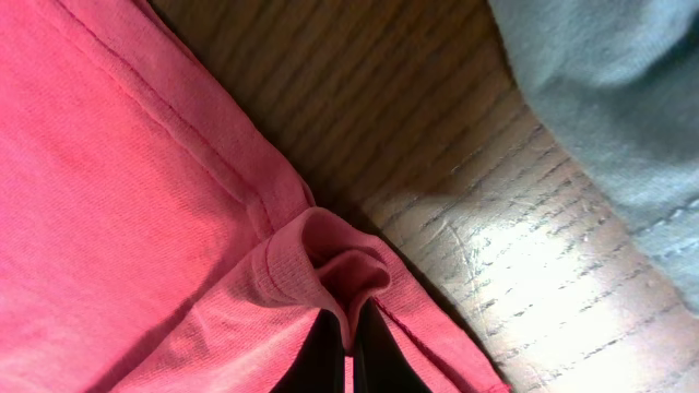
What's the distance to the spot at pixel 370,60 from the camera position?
Approx. 73 mm.
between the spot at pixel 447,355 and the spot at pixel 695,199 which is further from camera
The spot at pixel 447,355.
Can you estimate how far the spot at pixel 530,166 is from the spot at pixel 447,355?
Approx. 58 mm.
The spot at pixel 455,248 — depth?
Approx. 88 mm.
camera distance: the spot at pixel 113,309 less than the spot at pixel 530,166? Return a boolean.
False
